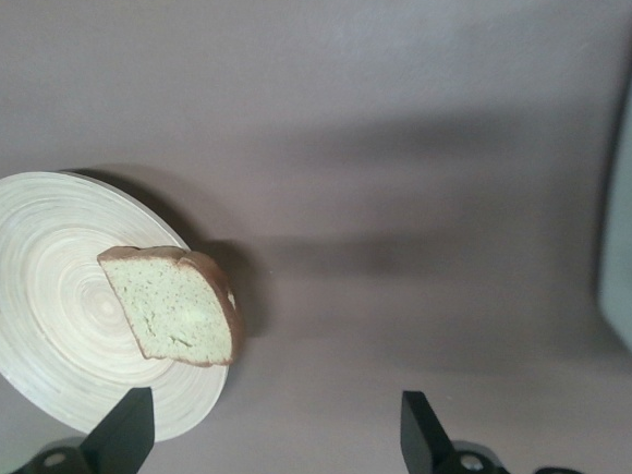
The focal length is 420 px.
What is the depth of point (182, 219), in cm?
39.2
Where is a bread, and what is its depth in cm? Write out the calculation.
Pixel: (173, 293)
Edge pixels: (152, 248), (208, 365)
Apparent size = √((208 - 152)² + (365 - 248)²) = 130 px
Actual size ≈ 11.3 cm
Depth = focal length × actual size / apparent size = 420 × 11.3 / 130 = 36.5 cm
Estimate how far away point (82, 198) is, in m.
0.37
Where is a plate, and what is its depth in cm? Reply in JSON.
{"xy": [38, 302], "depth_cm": 45.4}
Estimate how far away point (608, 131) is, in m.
0.28
